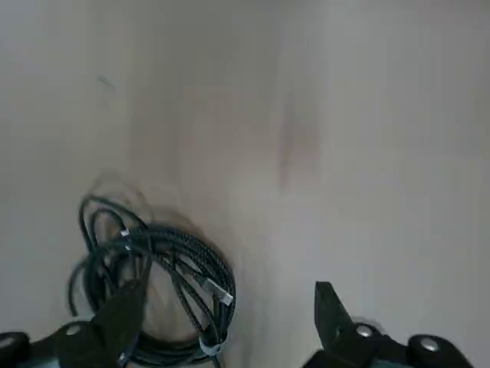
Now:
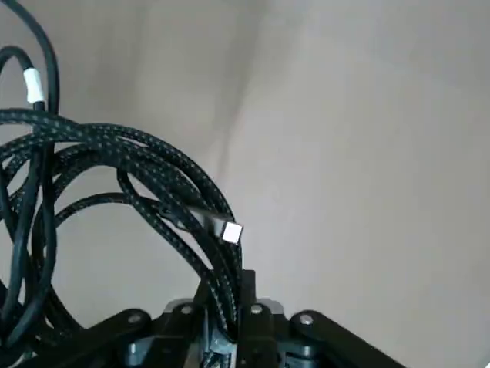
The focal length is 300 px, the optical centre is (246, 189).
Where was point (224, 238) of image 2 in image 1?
moved
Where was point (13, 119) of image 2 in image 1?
moved
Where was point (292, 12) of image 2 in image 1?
[365, 131]
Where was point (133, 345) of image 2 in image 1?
on the gripper
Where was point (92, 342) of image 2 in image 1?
on the gripper
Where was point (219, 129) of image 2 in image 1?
[297, 276]
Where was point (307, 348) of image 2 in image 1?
on the gripper
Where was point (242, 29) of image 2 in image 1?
[308, 160]
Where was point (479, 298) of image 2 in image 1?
out of view
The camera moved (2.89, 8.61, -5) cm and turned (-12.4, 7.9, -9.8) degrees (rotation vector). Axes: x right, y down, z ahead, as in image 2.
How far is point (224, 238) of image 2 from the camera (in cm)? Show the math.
Match in image 1: it moved, so can't triangulate
Depth by eye ≈ 12.3 cm
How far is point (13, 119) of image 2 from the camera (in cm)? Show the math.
Match in image 1: it moved, so can't triangulate
Depth by eye ≈ 12.5 cm
